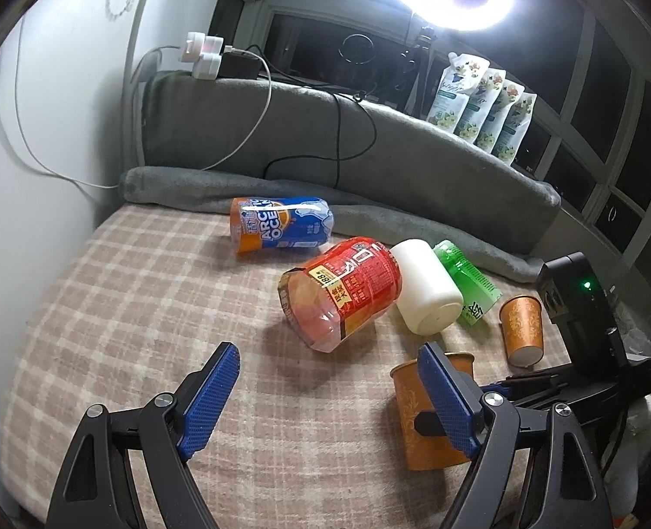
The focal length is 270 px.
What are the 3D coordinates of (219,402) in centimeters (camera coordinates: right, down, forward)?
(-4.2, 5.4, 8.9)

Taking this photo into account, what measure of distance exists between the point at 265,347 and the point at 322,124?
1.006 ft

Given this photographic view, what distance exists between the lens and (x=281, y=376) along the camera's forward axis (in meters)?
0.21

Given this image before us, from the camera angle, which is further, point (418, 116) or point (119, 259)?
point (418, 116)

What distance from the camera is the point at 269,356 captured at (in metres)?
0.23

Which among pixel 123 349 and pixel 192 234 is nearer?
pixel 123 349

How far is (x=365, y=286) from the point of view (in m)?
0.22

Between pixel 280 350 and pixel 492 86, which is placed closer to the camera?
pixel 280 350

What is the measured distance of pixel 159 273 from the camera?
25.8 centimetres

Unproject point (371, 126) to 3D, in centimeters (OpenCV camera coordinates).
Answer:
(6.7, -20.3, 35.2)

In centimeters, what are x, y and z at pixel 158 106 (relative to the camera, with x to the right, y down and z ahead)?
(-26.4, -25.2, 30.7)

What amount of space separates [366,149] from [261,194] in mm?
169

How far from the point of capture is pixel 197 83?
0.29 m

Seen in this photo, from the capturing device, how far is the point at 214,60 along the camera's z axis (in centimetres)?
27.2

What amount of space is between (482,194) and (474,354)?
0.29 meters

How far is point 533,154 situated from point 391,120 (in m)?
1.35

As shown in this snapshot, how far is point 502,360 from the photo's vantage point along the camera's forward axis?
287mm

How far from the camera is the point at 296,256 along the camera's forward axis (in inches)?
13.59

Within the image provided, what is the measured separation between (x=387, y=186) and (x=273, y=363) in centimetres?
32.2

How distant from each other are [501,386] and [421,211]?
332mm

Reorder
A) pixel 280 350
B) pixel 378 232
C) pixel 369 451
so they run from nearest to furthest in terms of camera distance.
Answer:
pixel 369 451, pixel 280 350, pixel 378 232

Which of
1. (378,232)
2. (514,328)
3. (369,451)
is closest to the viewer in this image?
(369,451)

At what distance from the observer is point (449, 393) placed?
8.0 centimetres
